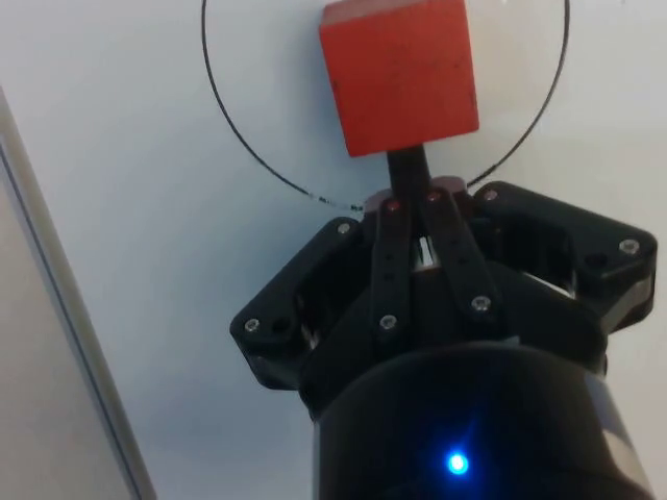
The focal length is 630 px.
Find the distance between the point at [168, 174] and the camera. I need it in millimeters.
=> Around 304 millimeters.
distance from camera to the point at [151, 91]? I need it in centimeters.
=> Around 28.3 centimeters.
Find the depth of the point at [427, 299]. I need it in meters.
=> Around 0.153 meters.
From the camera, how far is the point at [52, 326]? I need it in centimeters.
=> Around 35.7 centimeters.
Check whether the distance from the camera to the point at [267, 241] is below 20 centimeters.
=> No.
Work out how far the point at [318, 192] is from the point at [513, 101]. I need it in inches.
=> Around 3.8 inches.
